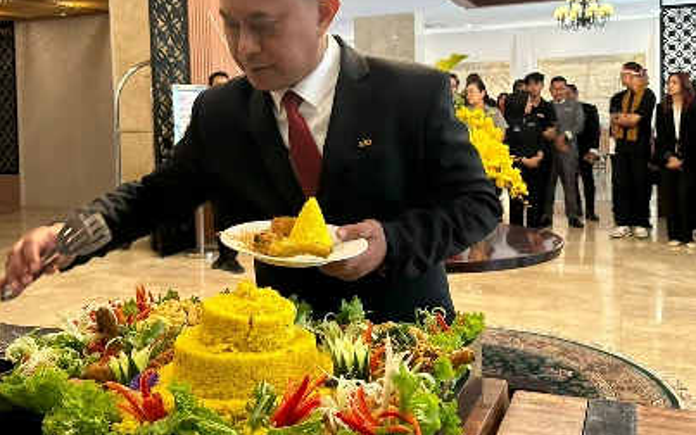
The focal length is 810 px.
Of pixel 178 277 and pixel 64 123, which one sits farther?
pixel 64 123

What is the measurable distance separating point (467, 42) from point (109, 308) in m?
20.0

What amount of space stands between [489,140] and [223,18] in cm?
246

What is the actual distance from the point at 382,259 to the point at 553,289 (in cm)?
514

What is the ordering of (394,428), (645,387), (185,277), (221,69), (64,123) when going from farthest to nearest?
(64,123), (221,69), (185,277), (645,387), (394,428)

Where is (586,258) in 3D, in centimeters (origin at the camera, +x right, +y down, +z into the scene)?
(221, 38, 755)

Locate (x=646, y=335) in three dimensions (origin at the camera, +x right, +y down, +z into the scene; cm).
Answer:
(177, 70, 482)

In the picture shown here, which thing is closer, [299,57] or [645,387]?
[299,57]

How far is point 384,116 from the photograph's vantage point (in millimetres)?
1568

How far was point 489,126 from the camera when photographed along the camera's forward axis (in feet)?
12.2

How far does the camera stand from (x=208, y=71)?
352 inches

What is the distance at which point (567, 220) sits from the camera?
33.6 feet

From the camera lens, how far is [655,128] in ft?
28.6

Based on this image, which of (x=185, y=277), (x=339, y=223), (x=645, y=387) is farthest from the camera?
(x=185, y=277)

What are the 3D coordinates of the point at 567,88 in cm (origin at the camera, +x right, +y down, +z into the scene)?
(277, -163, 1023)

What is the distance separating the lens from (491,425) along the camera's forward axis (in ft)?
3.73

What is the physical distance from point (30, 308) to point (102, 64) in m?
7.70

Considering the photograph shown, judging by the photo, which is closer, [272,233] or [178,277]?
[272,233]

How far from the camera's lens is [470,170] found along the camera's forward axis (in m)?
1.55

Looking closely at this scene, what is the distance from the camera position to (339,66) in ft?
5.24

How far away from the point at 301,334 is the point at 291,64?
488 millimetres

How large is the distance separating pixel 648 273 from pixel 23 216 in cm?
931

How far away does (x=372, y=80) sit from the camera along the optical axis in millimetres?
1598
